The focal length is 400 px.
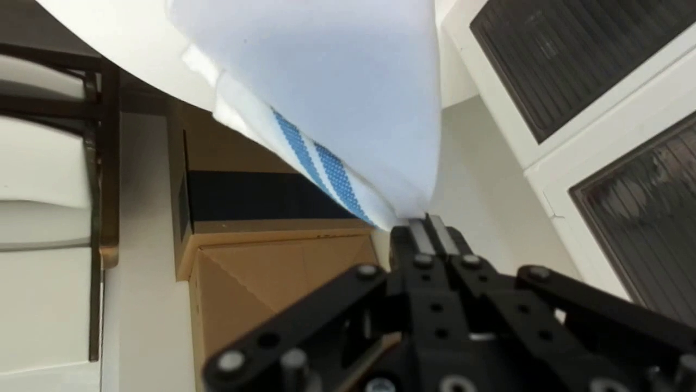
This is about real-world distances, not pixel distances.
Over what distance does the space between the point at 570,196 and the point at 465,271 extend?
1.178ft

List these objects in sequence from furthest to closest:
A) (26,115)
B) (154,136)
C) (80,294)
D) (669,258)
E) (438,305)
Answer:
(154,136), (80,294), (26,115), (669,258), (438,305)

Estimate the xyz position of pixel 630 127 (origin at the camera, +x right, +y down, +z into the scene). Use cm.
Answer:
(26.4, -6.4, 37.4)

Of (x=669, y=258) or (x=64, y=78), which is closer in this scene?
(x=669, y=258)

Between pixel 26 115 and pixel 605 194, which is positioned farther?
pixel 26 115

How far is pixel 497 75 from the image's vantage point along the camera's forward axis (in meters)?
0.49

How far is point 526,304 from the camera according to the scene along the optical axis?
9.9cm

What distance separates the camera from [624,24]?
1.261ft

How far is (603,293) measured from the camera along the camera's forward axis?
0.367 feet

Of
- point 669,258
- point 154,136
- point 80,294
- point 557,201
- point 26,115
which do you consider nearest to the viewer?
point 669,258

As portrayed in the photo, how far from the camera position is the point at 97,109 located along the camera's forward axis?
0.89 m

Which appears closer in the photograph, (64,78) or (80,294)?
(64,78)

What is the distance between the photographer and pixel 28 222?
1039 mm

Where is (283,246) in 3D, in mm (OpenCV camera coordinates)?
(-204, 158, 1253)

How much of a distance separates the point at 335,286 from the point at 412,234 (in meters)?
0.05

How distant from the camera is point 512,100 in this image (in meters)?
0.48

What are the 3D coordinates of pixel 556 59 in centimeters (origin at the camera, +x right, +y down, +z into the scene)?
(22.8, -15.0, 43.7)

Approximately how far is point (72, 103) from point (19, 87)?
0.12 metres

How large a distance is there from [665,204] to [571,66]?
0.17 meters

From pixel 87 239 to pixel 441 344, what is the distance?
49.02 inches

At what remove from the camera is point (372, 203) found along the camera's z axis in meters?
0.16

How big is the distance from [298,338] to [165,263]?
4.129 ft

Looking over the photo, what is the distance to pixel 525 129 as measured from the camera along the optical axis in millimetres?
463
